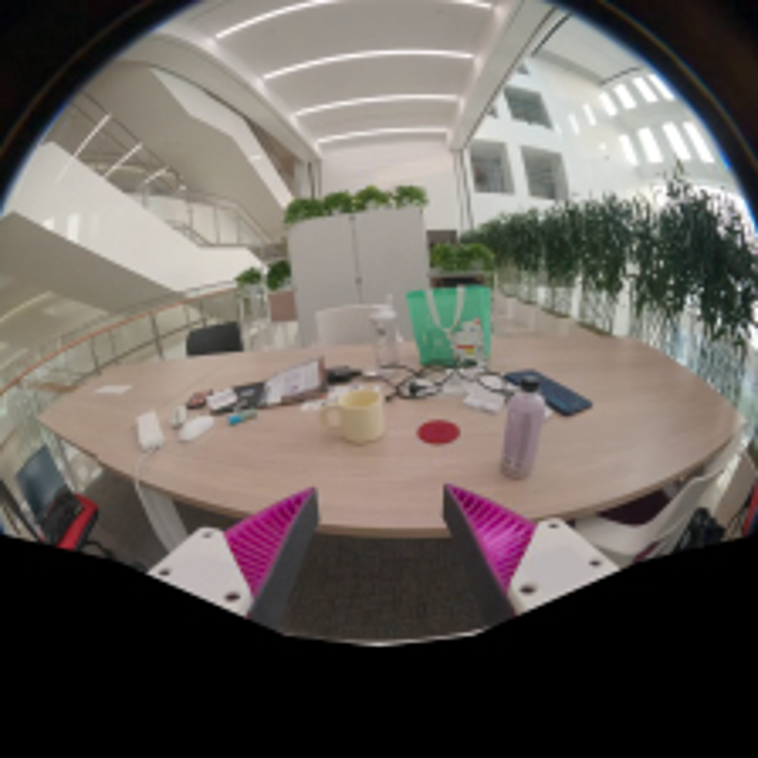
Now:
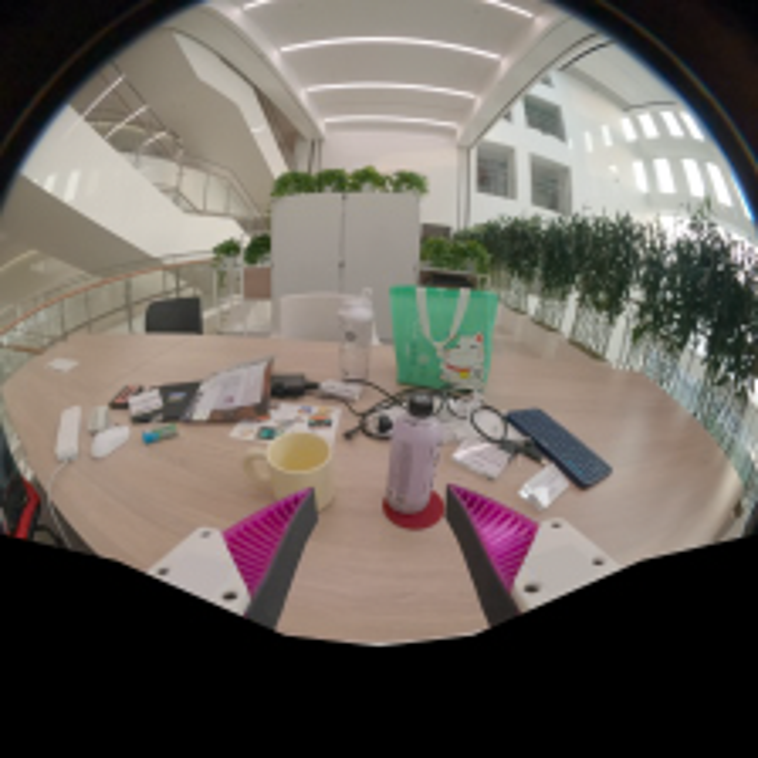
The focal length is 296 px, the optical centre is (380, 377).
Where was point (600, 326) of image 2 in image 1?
[603, 305]
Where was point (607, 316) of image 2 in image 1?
[609, 294]
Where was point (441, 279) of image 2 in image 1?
[451, 281]
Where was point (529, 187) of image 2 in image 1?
[525, 180]
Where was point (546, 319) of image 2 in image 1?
[556, 307]
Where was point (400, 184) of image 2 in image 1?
[402, 198]
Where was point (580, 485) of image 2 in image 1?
[563, 413]
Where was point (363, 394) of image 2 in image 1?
[396, 373]
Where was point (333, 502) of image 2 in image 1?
[384, 434]
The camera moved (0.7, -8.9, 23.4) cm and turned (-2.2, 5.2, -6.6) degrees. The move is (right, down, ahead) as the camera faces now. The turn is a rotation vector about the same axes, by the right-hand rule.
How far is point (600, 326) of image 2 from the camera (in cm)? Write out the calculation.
Match in image 1: (603, 305)
Lens distortion: too large to triangulate
Depth: about 237.1 cm
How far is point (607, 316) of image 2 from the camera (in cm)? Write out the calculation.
Match in image 1: (609, 294)
Lens distortion: too large to triangulate
Depth: about 223.0 cm
